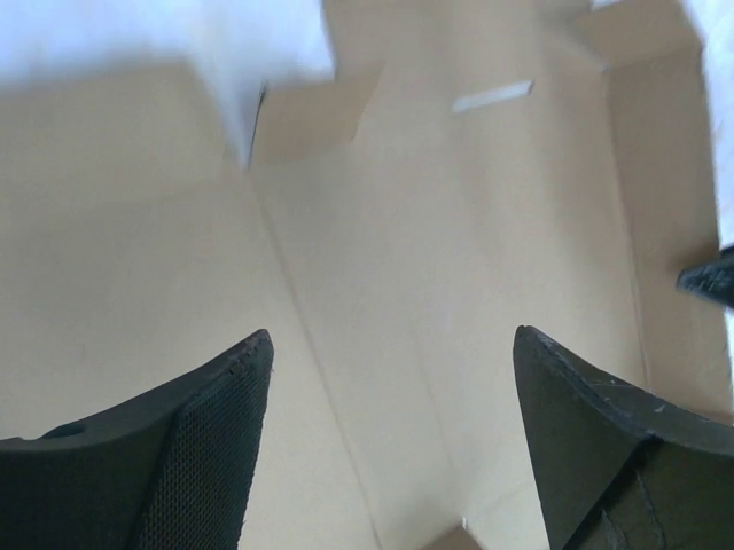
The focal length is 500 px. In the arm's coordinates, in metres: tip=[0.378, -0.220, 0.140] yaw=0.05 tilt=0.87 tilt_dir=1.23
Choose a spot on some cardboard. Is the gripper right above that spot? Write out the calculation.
Cardboard: at (470, 199)
Spot straight below the gripper: (299, 292)
Gap right in the image ≈ 0.104 m
Gap up in the image ≈ 0.052 m
Image right, in the arm's axes = (cos(yaw), sin(yaw)) = (cos(0.05), sin(0.05)) = (0.999, 0.050)
Image up, in the arm's axes = (-sin(yaw), cos(yaw)) = (-0.050, 0.999)
Move = gap right · image right + gap up · image up = 0.104 · (0.999, 0.050) + 0.052 · (-0.050, 0.999) = (0.101, 0.057) m
Goal = tip + move = (0.378, -0.220) + (0.101, 0.057) = (0.479, -0.163) m
Distance to move = √(0.101² + 0.057²) = 0.116 m
Lined up (within 0.02 m)? 0.116 ≥ 0.02, so no
